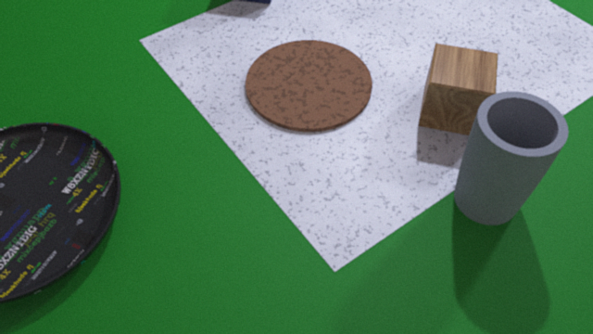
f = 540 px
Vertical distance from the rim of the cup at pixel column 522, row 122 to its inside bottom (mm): 64
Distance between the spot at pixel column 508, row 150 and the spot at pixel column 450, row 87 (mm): 84
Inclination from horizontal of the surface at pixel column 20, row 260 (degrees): 0
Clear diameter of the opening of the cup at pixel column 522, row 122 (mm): 37
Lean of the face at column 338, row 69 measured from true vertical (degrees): 90
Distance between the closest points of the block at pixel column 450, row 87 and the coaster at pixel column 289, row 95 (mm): 37
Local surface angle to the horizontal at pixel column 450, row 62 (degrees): 0
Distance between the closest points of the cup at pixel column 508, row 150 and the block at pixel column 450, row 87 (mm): 28
